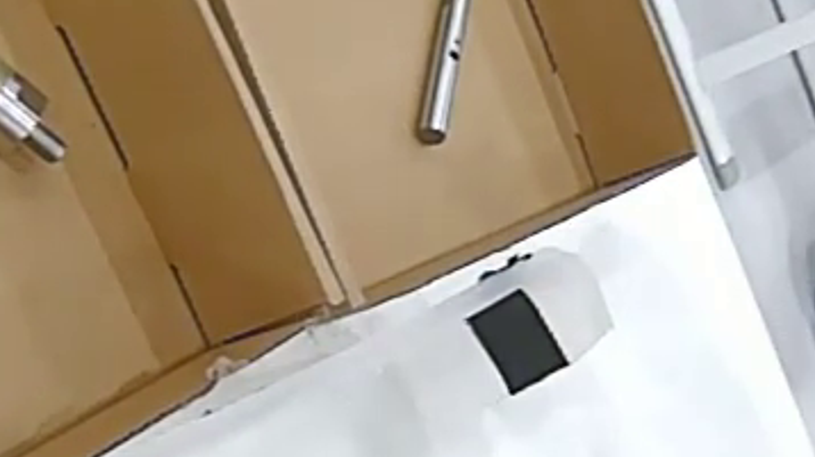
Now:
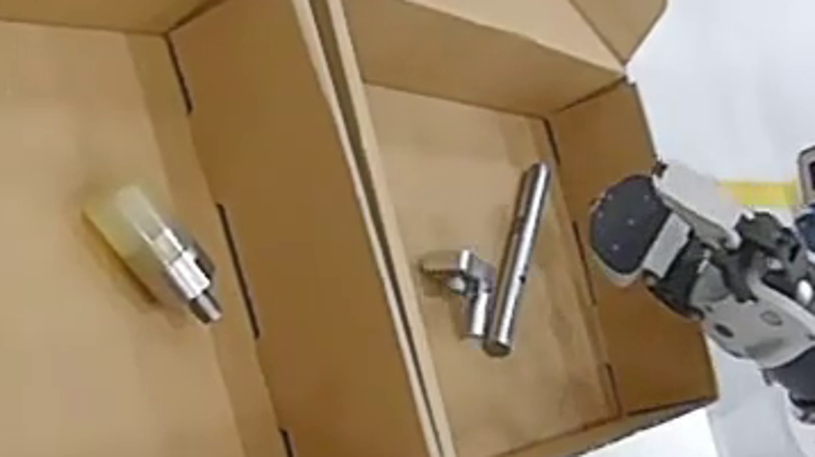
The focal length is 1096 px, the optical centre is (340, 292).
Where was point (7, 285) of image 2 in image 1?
out of view
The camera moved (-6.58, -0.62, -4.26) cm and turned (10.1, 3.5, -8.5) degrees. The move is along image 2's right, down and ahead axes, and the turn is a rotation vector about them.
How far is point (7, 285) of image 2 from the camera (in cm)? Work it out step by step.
In image 1: out of view, so can't triangulate
Depth ≈ 35.2 cm
